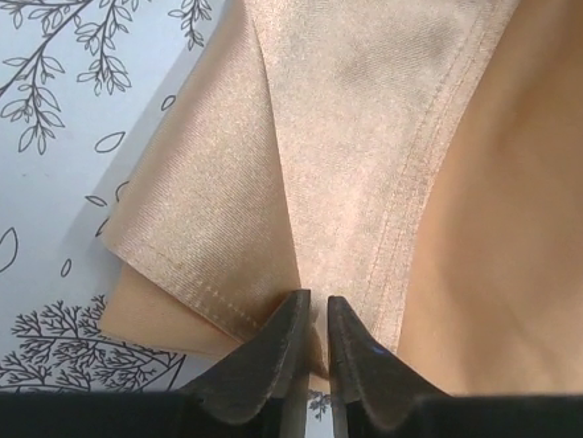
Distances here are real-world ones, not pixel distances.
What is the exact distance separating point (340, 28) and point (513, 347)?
0.360 ft

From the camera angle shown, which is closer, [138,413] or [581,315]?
[138,413]

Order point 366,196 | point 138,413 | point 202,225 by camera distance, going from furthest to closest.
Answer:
point 366,196 → point 202,225 → point 138,413

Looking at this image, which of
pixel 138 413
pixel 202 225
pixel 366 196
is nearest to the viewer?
pixel 138 413

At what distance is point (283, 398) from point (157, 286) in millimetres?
60

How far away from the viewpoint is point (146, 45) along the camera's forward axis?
13.4cm

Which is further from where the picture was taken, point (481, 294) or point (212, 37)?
point (481, 294)

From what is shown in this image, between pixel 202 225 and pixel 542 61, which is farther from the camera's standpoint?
pixel 542 61

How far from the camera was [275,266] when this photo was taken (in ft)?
0.476

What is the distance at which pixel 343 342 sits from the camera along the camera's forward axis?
0.103 meters

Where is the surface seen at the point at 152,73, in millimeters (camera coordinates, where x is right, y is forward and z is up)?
(-35, 136, 37)

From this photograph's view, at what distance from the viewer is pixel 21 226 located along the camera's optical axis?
5.07 inches

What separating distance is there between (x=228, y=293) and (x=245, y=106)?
48mm

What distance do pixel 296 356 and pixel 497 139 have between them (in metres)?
0.107

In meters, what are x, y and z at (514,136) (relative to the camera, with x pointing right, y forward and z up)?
(0.074, 0.168, 0.027)

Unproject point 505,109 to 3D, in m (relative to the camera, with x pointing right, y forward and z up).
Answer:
(0.072, 0.171, 0.037)

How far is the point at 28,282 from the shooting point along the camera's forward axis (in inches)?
5.17

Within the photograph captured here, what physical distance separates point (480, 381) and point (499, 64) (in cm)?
10.6

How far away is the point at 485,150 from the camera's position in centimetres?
17.1

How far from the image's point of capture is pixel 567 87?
0.162 metres

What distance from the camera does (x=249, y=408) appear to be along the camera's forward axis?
69 mm

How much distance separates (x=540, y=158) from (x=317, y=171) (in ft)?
0.237

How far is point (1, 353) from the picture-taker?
0.131m
